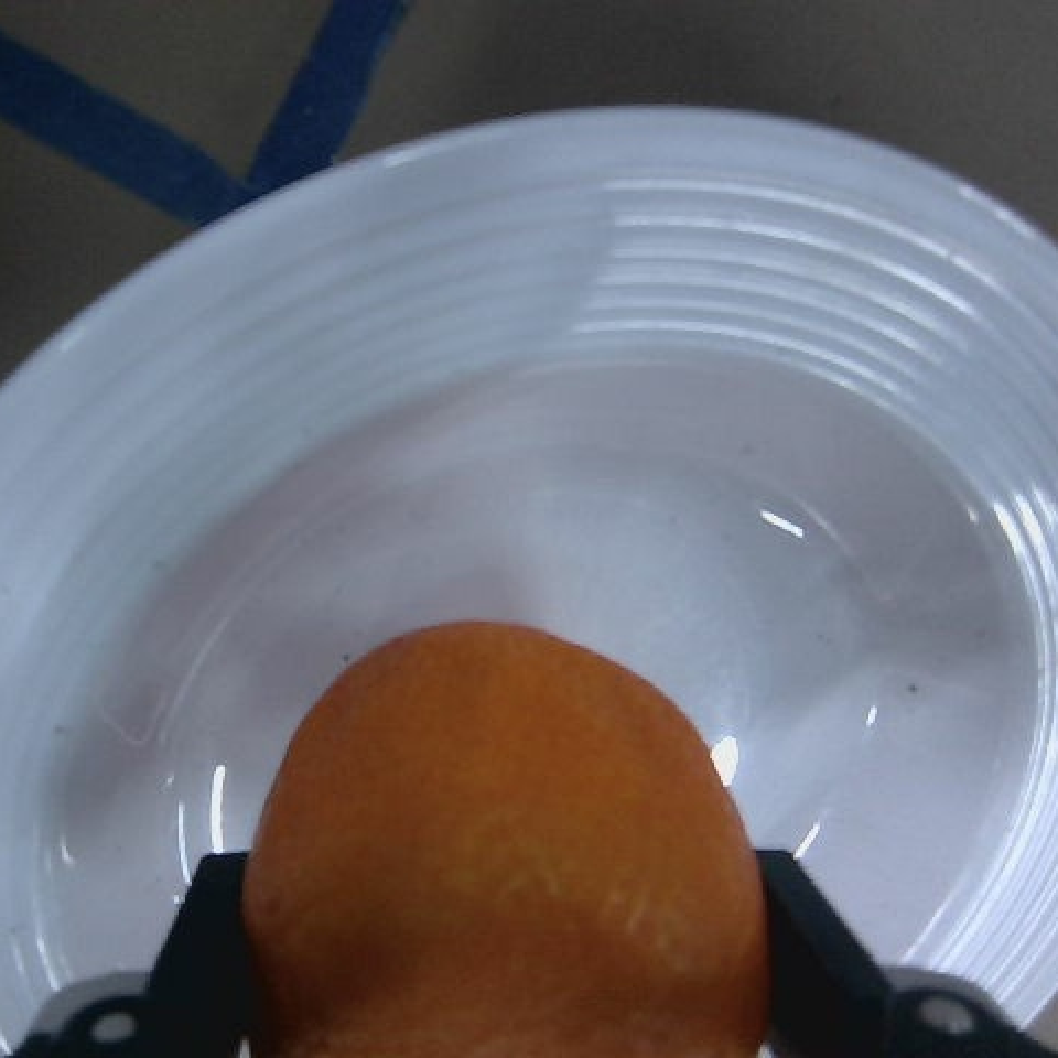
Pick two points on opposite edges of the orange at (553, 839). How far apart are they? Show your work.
Physical size ≈ 6.5 cm
Edges: (256, 839), (746, 839)
Size in the image = 746 - 256 = 490 px
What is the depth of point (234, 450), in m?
0.132
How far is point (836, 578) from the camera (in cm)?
17.4
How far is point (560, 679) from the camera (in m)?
0.134
